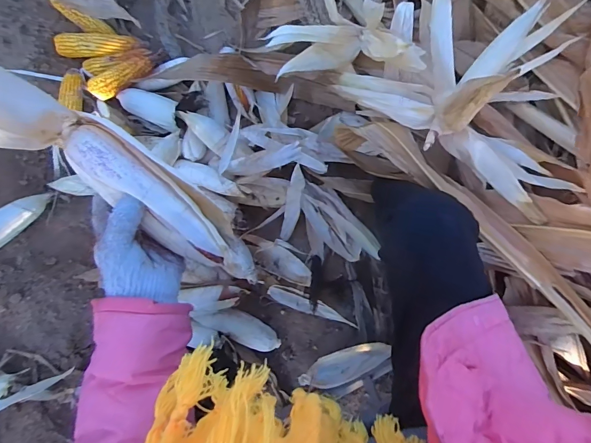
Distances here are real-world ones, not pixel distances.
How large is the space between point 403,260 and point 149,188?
0.568 m

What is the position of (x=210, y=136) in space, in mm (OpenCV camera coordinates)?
(-184, -184, 786)

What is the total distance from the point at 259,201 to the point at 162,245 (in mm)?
411

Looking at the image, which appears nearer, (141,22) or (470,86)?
(470,86)

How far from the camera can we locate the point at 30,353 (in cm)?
73.6

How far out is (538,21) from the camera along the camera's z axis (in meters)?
0.486

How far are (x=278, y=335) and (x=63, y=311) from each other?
0.453 m

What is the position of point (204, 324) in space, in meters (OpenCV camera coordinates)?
(-0.192, 0.218, 0.765)

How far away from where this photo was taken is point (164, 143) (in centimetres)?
78.3

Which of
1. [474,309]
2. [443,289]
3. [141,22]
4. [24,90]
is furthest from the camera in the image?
[141,22]

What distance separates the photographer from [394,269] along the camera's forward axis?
0.787m

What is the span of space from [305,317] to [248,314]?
0.128 m

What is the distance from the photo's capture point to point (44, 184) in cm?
84.7

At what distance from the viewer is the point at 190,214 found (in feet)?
1.259

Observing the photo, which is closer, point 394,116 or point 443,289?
point 394,116

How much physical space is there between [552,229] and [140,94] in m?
0.898

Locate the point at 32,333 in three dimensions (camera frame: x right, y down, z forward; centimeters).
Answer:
(-53.3, 22.7, 74.6)

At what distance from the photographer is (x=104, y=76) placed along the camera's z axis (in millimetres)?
846

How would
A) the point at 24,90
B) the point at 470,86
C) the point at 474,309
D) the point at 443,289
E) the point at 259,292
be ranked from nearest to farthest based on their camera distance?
the point at 24,90, the point at 474,309, the point at 470,86, the point at 443,289, the point at 259,292

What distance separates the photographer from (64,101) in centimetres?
83.6

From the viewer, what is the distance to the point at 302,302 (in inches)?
32.10

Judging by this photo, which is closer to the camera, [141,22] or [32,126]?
[32,126]

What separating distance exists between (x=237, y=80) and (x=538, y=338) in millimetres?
756
